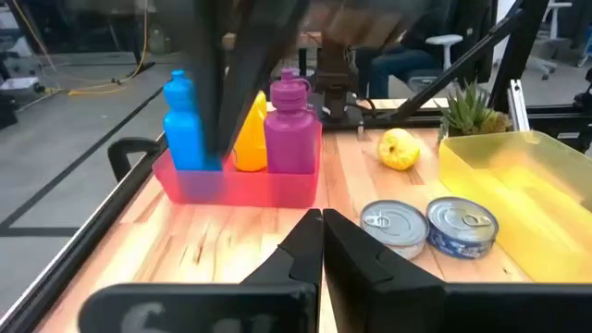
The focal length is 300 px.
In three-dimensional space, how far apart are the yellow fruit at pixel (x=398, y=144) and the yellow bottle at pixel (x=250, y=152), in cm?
Straight line: 25.6 cm.

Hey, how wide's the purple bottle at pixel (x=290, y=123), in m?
It measures about 0.071 m.

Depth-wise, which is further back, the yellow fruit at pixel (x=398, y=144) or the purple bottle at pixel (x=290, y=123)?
The more distant is the yellow fruit.

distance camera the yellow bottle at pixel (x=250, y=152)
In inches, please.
I'd estimate 20.2 in.

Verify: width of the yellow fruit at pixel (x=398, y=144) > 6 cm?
Yes.

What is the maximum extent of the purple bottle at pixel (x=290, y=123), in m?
around 0.141 m

